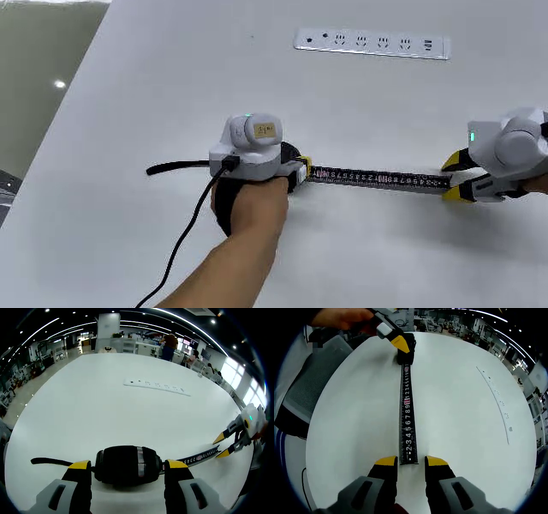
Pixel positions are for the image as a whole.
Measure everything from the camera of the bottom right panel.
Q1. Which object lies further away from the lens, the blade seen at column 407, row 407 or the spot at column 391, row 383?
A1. The spot at column 391, row 383.

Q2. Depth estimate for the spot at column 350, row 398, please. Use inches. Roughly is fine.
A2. Depth: 7 inches.

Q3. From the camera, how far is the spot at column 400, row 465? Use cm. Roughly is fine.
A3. 12 centimeters or so.

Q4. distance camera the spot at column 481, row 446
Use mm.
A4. It's 134 millimeters away.

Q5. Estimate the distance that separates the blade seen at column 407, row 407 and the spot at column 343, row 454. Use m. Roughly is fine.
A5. Estimated: 0.15 meters.

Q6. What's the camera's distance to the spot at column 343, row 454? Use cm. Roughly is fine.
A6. I'd estimate 12 centimeters.

